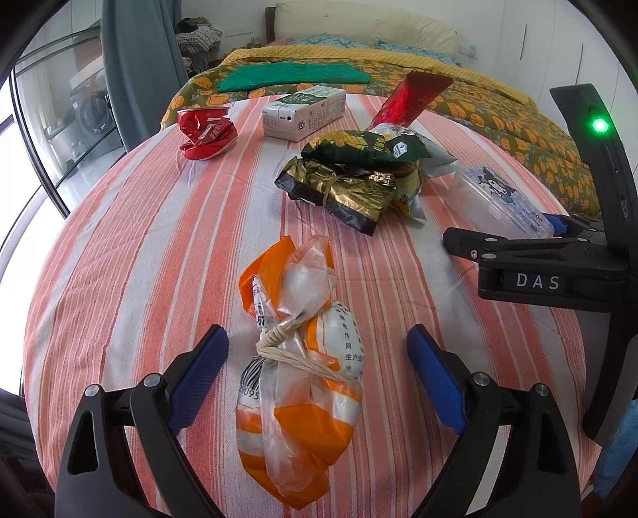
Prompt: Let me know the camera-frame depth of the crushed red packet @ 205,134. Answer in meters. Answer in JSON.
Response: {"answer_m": 0.178}

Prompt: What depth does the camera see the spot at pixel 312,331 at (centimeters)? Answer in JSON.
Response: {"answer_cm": 8.7}

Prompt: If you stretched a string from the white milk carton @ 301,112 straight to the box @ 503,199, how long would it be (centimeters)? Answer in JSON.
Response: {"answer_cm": 20.4}

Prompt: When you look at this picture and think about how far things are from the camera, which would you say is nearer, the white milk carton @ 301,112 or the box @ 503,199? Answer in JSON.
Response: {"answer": "box"}

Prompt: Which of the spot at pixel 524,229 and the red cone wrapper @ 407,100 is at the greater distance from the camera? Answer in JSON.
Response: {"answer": "red cone wrapper @ 407,100"}

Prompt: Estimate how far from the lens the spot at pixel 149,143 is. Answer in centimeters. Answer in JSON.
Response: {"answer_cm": 26.9}

